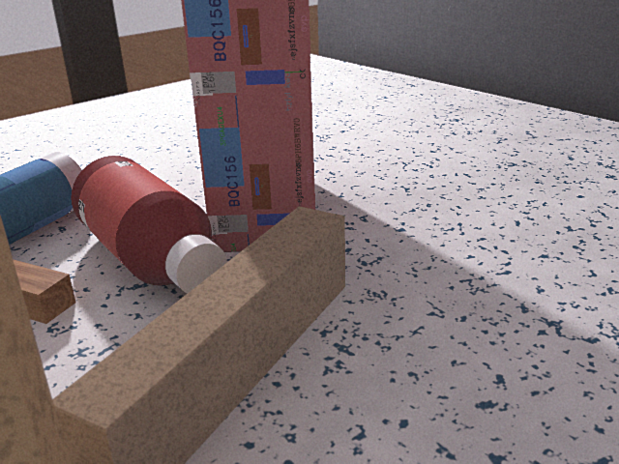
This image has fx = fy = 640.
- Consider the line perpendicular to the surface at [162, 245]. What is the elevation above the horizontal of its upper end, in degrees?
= 35
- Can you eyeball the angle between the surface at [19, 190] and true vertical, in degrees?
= 43
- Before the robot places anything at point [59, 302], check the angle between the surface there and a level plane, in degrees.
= 90
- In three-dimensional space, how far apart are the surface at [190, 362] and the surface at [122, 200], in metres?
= 0.15
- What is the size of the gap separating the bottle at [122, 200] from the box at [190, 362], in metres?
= 0.02
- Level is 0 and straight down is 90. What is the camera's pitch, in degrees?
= 27
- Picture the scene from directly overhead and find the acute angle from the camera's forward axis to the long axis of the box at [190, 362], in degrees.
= 30
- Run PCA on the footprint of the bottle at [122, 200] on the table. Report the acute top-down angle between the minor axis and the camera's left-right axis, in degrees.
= 36
